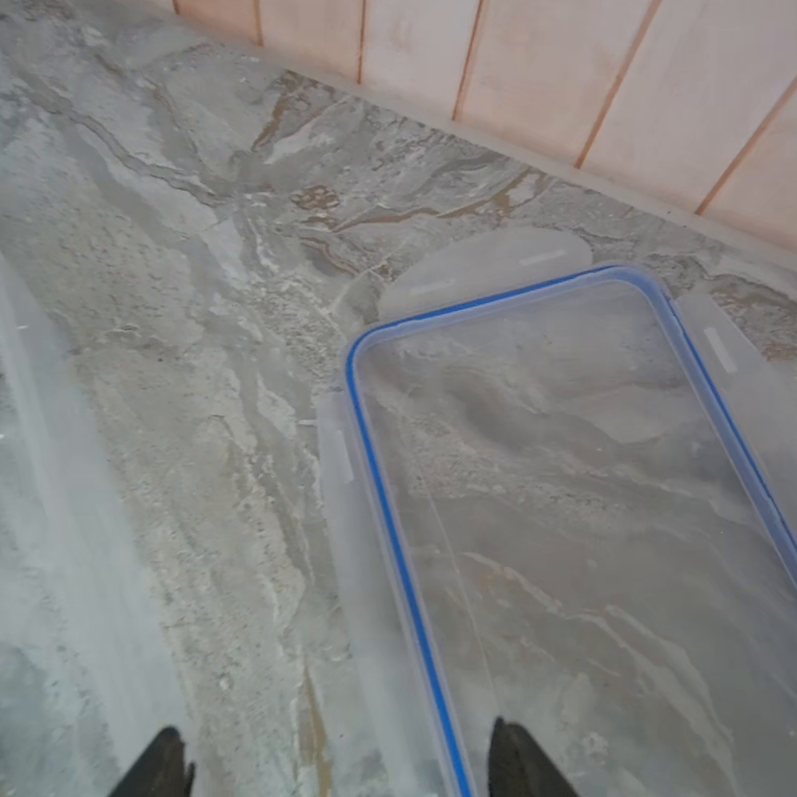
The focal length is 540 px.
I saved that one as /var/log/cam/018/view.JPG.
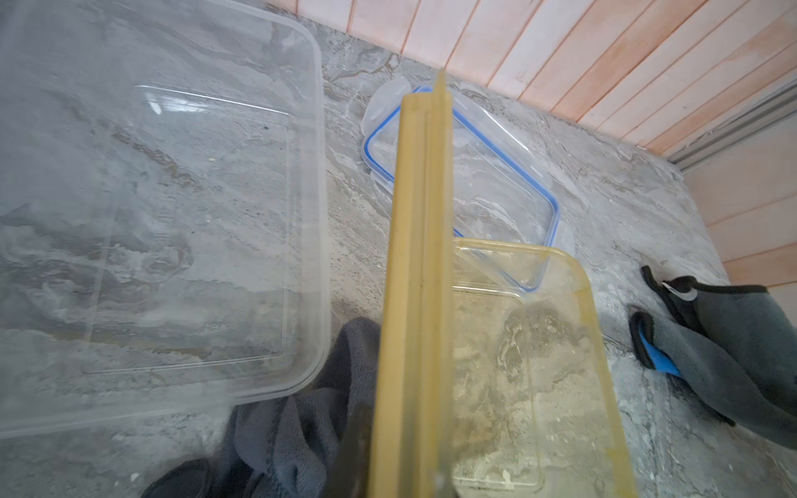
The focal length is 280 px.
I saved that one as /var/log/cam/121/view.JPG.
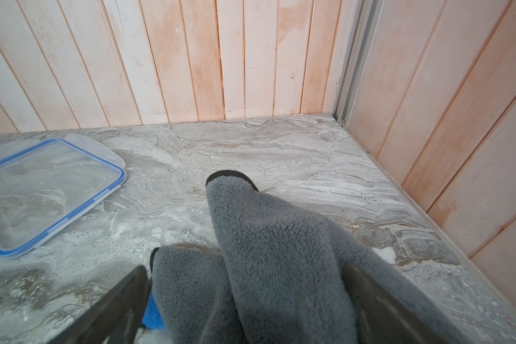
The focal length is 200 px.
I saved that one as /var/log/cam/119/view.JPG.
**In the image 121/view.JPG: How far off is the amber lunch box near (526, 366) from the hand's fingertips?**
Approximately 21.9 centimeters

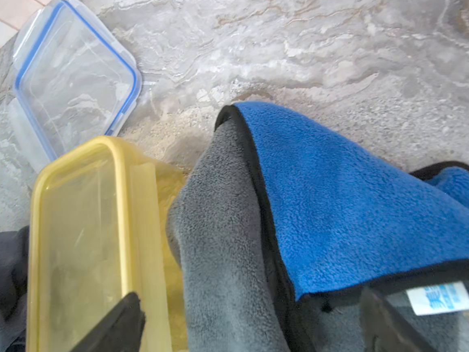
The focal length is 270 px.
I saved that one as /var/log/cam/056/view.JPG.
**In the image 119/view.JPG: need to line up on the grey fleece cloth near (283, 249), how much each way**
1.4 centimeters right, then 2.0 centimeters up

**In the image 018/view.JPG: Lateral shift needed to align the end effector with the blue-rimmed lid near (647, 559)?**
12.1 centimeters right

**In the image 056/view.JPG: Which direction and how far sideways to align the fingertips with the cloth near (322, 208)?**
4.2 centimeters right

